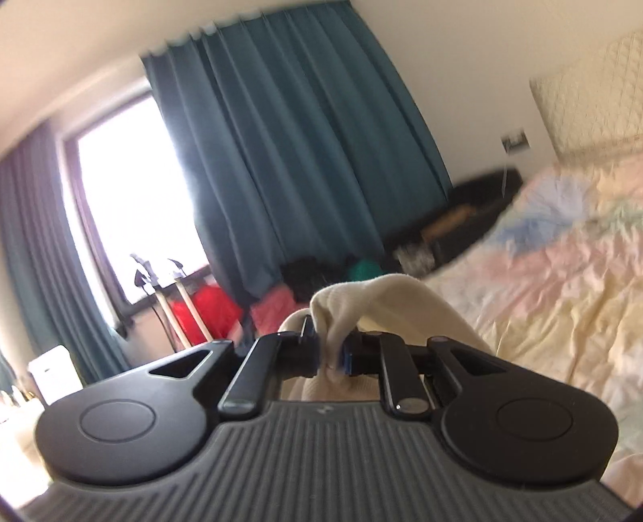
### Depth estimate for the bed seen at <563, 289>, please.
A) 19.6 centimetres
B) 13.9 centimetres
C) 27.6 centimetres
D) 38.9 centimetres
C

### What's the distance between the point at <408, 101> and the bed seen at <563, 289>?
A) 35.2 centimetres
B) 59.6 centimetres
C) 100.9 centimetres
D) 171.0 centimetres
D

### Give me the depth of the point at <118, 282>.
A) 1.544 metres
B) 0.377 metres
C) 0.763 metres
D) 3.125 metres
A

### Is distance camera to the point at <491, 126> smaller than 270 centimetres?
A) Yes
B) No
A

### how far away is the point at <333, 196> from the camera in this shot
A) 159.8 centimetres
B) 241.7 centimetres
A

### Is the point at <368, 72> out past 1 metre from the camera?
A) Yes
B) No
A

